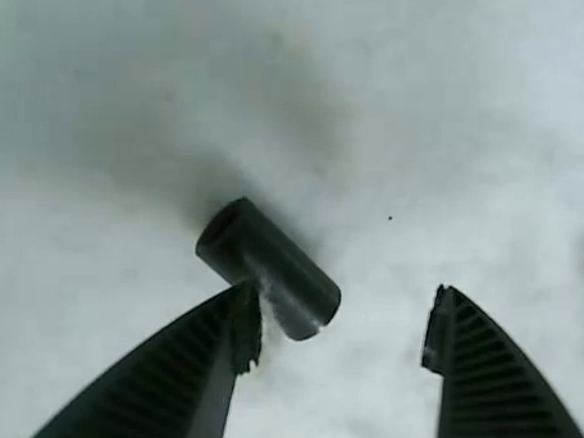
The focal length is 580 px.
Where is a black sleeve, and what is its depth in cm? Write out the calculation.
Location: (264, 269)
Endpoints: (213, 218), (327, 325)
Size in pixels = √((327 - 213)² + (325 - 218)²) = 156 px
Real size ≈ 3.7 cm
Distance = focal length × real size / size in pixels = 580 × 3.7 / 156 = 13.8 cm
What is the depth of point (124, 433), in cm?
8.4
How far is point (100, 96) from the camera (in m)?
0.123
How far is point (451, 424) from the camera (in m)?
0.087
